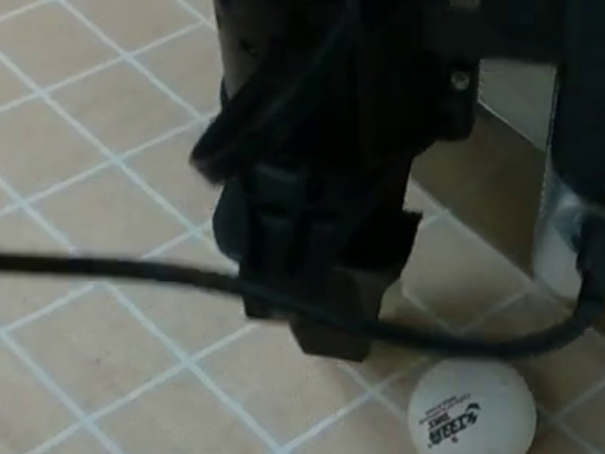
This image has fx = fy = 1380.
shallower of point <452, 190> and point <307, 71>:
point <307, 71>
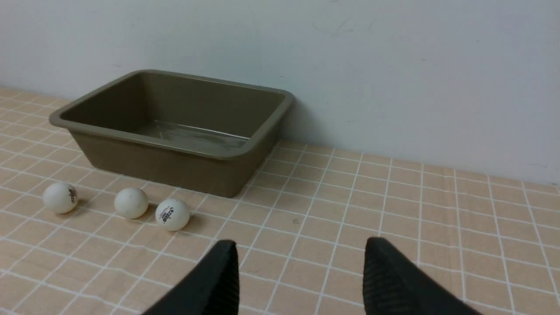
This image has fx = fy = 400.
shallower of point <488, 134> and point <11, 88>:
point <488, 134>
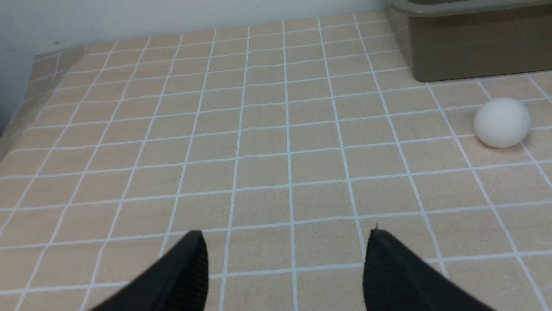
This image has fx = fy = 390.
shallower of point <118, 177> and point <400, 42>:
point <118, 177>
